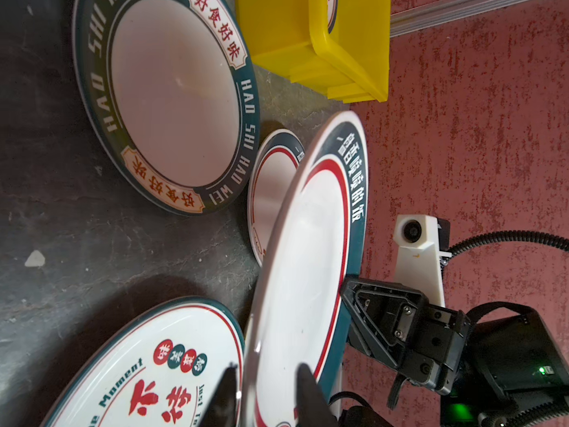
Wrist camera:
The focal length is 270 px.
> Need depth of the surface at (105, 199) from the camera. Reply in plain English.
The camera sees the surface at (105, 199) at a depth of 6.8 inches.
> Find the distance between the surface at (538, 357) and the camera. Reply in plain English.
Relative to the camera, the surface at (538, 357) sits at a depth of 9.5 inches.
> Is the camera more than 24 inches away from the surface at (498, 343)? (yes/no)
No
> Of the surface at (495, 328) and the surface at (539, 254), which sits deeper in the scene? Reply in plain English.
Of the surface at (495, 328) and the surface at (539, 254), the more distant from the viewpoint is the surface at (539, 254).
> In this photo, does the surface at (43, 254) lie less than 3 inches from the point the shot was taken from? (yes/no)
No
